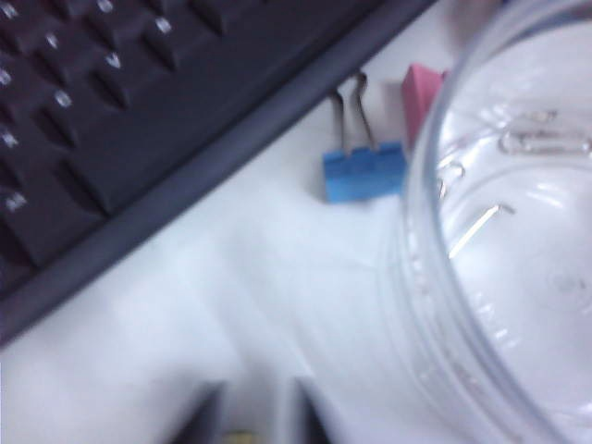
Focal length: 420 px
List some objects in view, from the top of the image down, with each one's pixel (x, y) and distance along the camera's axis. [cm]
- pink binder clip: [421, 84]; 13.4 cm
- black keyboard: [117, 117]; 12.6 cm
- blue binder clip: [375, 170]; 13.0 cm
- clear plastic container: [490, 307]; 12.0 cm

